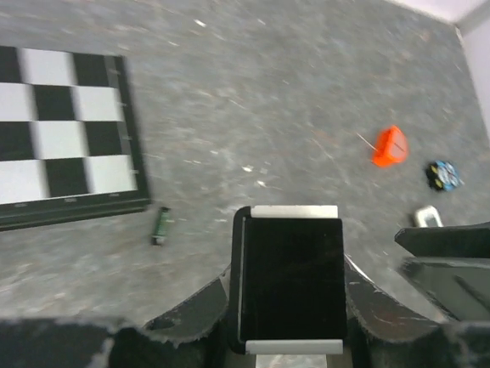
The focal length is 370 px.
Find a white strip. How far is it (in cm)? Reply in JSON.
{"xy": [256, 346], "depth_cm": 7.0}
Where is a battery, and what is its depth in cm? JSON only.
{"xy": [159, 235], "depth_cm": 38.5}
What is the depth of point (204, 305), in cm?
8.5
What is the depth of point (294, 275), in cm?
7.4
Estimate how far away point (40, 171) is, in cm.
31.2
